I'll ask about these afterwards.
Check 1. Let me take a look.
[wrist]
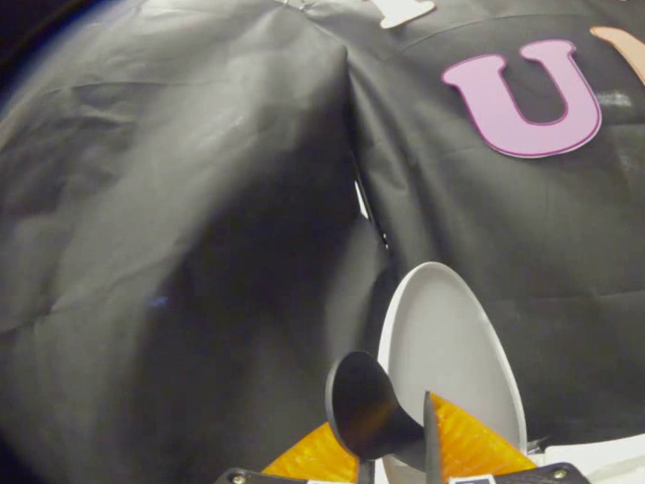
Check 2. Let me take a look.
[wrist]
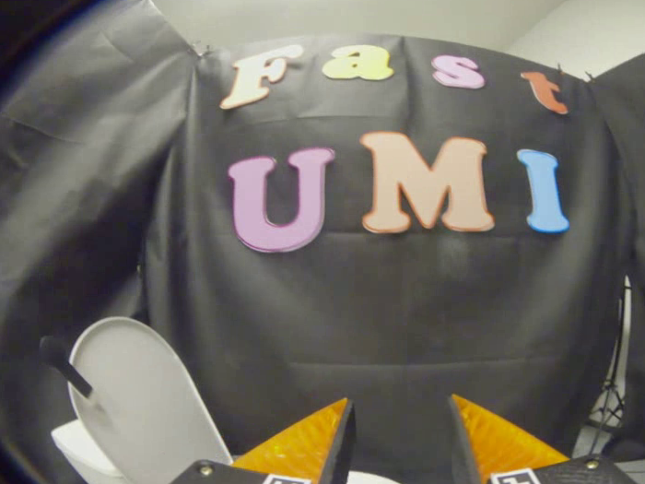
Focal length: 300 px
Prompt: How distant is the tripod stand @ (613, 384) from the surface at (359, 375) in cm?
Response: about 96cm

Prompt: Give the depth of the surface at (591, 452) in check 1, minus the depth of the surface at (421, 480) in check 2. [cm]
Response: -35cm

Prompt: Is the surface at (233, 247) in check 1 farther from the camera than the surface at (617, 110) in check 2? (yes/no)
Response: no

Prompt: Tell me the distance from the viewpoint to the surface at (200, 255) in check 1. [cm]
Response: about 38cm

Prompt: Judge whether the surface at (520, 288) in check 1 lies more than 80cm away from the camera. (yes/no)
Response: no

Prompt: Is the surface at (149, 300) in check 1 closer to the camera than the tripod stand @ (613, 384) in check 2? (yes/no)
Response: yes

